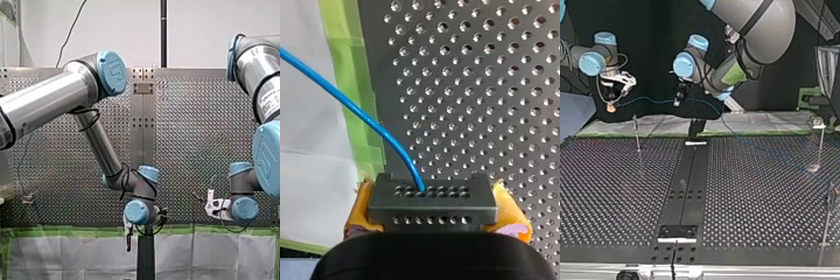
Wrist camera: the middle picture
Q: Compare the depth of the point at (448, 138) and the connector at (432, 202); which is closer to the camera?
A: connector at (432, 202)
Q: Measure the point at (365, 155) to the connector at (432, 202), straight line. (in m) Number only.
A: 0.319
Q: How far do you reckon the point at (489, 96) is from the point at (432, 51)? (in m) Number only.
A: 0.067
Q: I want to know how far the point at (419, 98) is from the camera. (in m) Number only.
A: 0.356
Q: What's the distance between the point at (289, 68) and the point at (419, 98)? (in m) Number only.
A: 0.153
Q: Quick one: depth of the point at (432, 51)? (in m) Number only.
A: 0.324
